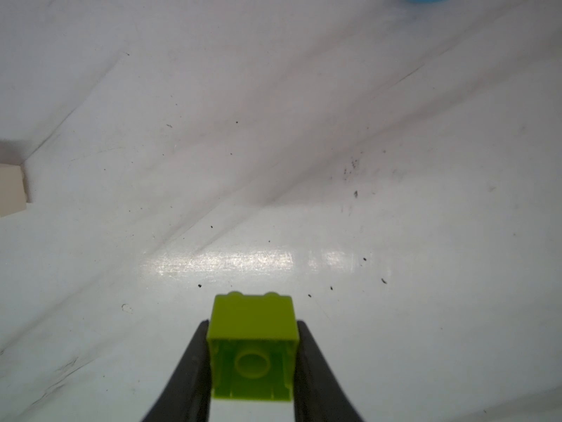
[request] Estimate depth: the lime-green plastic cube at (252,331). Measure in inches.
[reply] 3.2 inches
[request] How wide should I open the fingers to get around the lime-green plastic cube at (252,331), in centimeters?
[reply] 3.1 centimeters
